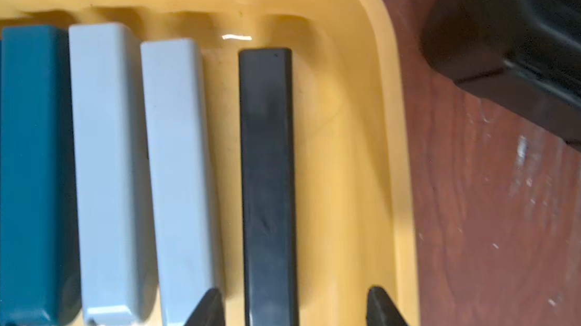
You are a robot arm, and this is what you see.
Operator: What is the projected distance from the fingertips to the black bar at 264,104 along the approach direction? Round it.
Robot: approximately 10 centimetres
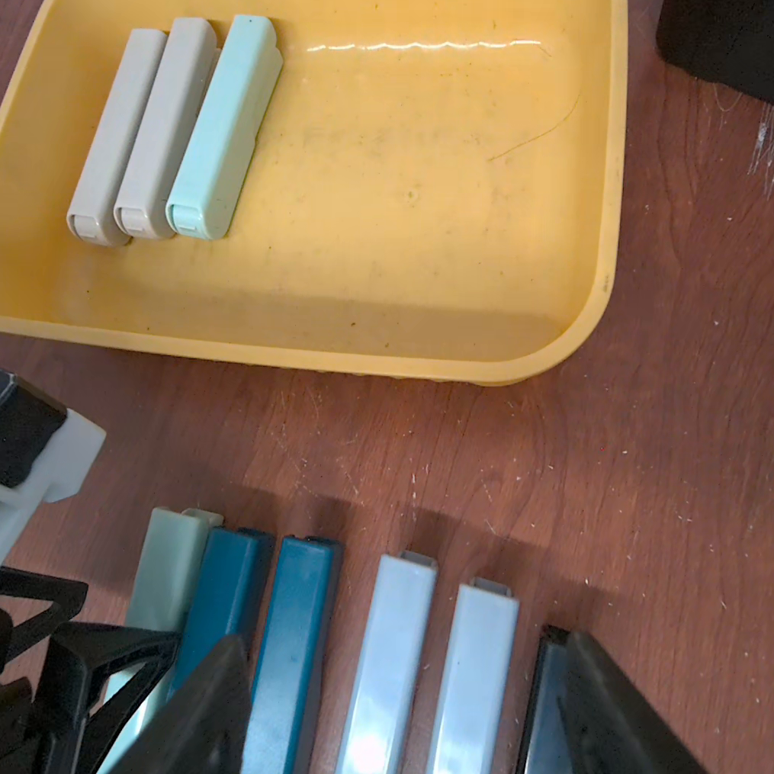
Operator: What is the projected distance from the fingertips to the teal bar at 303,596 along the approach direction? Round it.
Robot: approximately 11 centimetres
